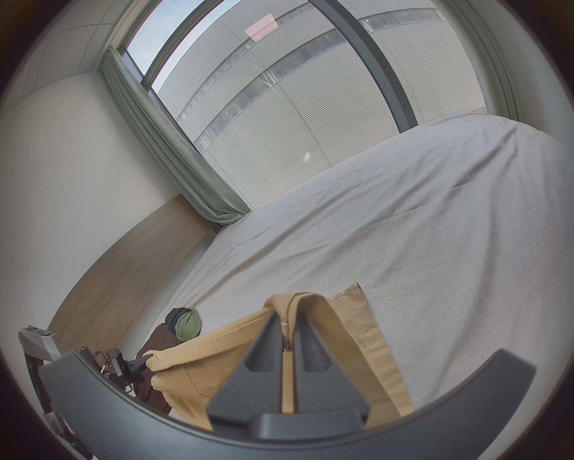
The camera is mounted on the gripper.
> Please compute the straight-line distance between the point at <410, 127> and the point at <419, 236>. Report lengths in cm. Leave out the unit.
88.8
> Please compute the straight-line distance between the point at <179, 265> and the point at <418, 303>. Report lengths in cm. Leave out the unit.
124.0
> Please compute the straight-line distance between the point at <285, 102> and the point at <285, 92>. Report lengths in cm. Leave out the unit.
7.0
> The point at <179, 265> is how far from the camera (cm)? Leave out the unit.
95.4
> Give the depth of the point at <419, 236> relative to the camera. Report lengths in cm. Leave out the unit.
22.1
